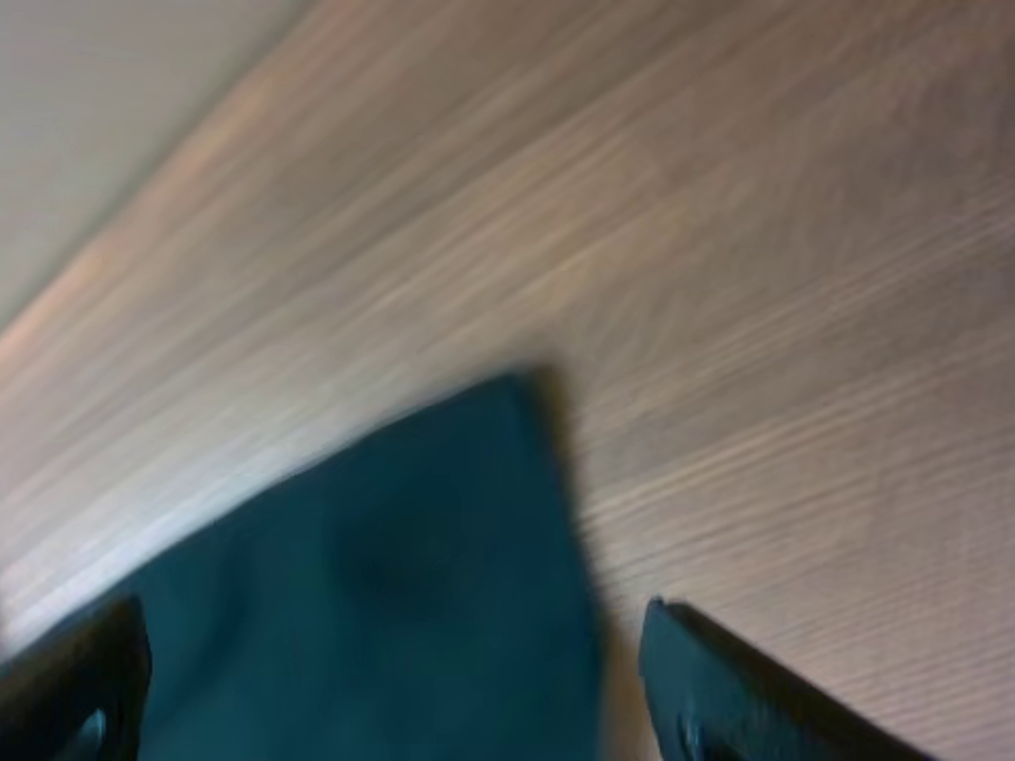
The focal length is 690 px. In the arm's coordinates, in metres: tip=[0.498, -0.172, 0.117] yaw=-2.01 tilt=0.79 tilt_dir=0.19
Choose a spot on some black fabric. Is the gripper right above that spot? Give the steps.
Black fabric: pixel (371, 611)
Where the gripper would land: (627, 565)
Gap right in the picture: about -0.091 m
Gap up in the picture: about -0.020 m
Picture right, in the arm's axes = (cos(yaw), sin(yaw)) = (cos(-2.01), sin(-2.01)) = (-0.425, -0.905)
Picture up, in the arm's axes = (-sin(yaw), cos(yaw)) = (0.905, -0.425)
Move = gap right * picture right + gap up * picture up = -0.091 * (-0.425, -0.905) + (-0.020) * (0.905, -0.425) = (0.021, 0.091) m
Goal = tip + move = (0.498, -0.172) + (0.021, 0.091) = (0.519, -0.081) m
Distance to move = sqrt(0.021^2 + 0.091^2) = 0.093 m
Lined up (within 0.02 m)? 0.093 >= 0.02, so no
